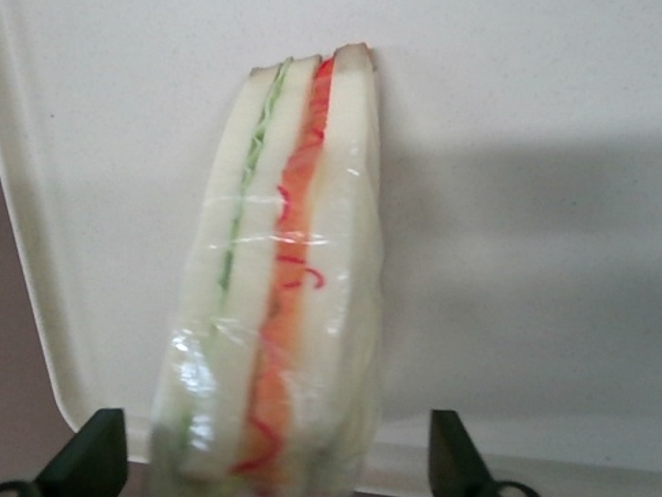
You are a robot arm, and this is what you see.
- depth at pixel (x=442, y=195): 19.3 centimetres
- pixel (x=298, y=7) range from camera: 18.4 centimetres
- Euclidean distance pixel (x=208, y=51) to pixel (x=89, y=30): 5.1 centimetres
- viewer distance to pixel (x=89, y=30): 20.4 centimetres
- sensor-to-pixel (x=594, y=488) distance: 21.8 centimetres
- distance from camera to pixel (x=378, y=38): 18.1 centimetres
